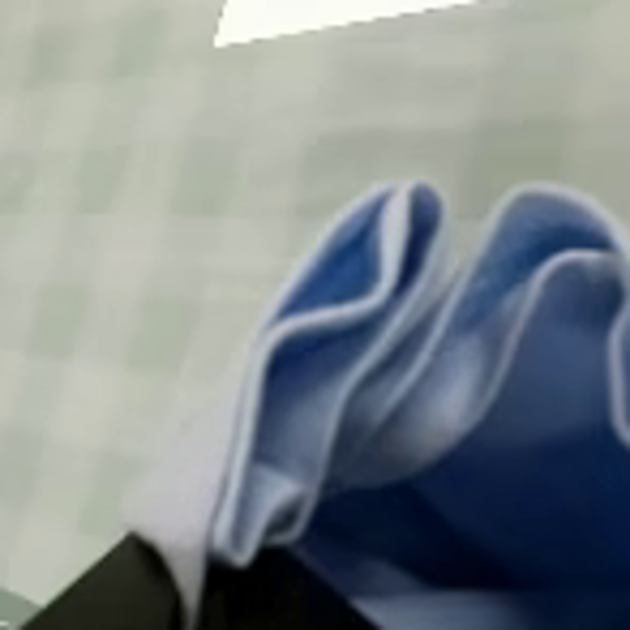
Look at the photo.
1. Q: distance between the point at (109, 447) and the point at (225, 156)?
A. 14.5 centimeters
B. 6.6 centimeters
A.
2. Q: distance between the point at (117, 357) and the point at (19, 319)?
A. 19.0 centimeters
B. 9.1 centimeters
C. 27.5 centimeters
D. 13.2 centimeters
B.
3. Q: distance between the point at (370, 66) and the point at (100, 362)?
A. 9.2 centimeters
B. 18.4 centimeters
B.
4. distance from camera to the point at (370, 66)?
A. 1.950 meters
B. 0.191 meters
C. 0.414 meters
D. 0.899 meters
C.
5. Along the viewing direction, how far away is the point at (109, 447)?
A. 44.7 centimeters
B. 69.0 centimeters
A.
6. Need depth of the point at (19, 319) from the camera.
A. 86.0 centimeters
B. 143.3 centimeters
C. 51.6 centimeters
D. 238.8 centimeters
C.
